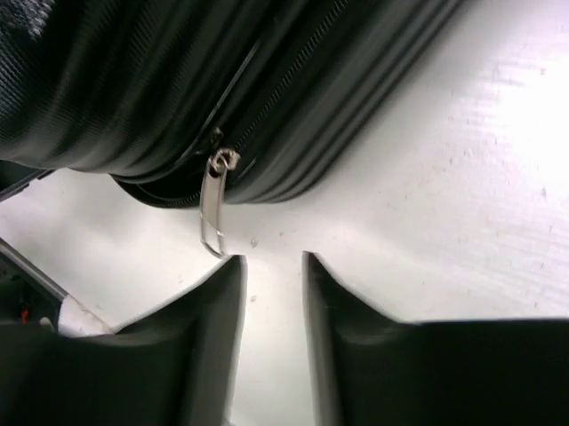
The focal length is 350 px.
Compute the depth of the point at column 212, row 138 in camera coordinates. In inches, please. About 5.8in
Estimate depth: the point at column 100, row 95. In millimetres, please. About 111mm
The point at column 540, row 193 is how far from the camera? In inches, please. About 7.3in
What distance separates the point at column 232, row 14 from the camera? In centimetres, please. About 12.1cm
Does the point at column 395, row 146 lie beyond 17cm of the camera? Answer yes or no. Yes
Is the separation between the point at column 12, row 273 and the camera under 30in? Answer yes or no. Yes
